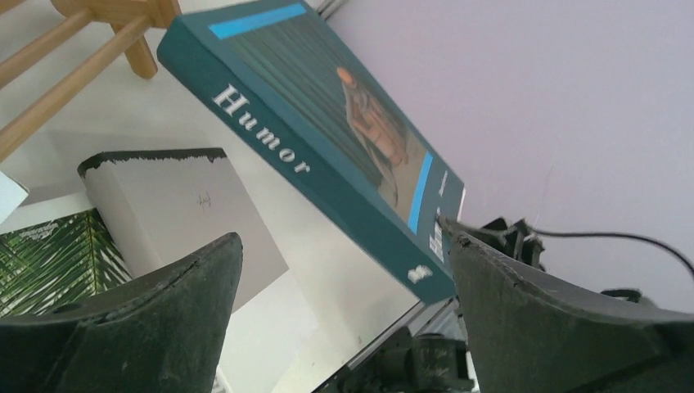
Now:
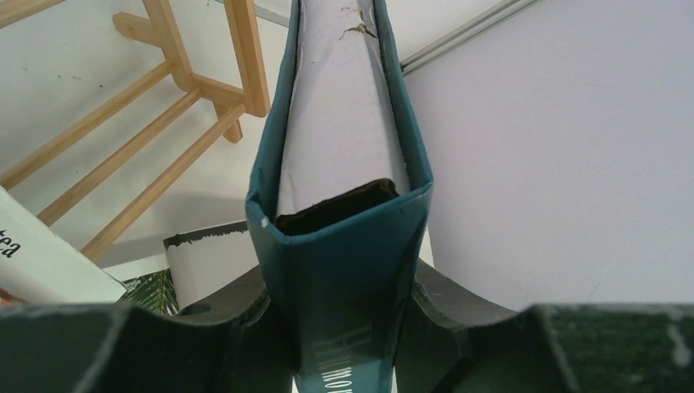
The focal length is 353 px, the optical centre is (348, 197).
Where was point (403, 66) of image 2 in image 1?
[320, 12]
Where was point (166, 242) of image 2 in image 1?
[82, 167]
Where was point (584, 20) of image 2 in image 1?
out of view
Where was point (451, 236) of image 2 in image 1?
hidden
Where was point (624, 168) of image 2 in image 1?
[548, 53]
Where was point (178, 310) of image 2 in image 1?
[116, 254]
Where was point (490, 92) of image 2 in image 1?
[411, 17]
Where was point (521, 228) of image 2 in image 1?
[469, 140]
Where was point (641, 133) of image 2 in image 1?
[555, 17]
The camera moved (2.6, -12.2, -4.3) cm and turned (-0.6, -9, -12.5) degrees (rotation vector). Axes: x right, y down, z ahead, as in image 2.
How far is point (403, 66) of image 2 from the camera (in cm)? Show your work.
In image 1: (320, 12)
Lens distortion: small
With the camera's turn undone = (320, 12) rotated by (0.6, 9, 12.5) degrees = (417, 10)
Parallax in y = 10 − 66 = -56 px
Pixels from centre = 10 − 197 = -187 px
Depth = (focal length × move down − pixels from centre × move ahead) ÷ parallax = (353 × (-12.2) − (-187) × (-4.3)) ÷ (-56) = (-4306.6 − 804.1) ÷ (-56) = -5110.7 ÷ (-56) = 91.3 cm
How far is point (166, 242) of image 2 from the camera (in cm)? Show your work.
In image 1: (82, 167)
Lens distortion: small
With the camera's turn undone = (82, 167) rotated by (0.6, 9, 12.5) degrees = (171, 120)
Parallax in y = 120 − 242 = -122 px
Pixels from centre = 120 − 197 = -77 px
Depth = (focal length × move down − pixels from centre × move ahead) ÷ parallax = (353 × (-12.2) − (-77) × (-4.3)) ÷ (-122) = (-4306.6 − 331.1) ÷ (-122) = -4637.7 ÷ (-122) = 38.0 cm
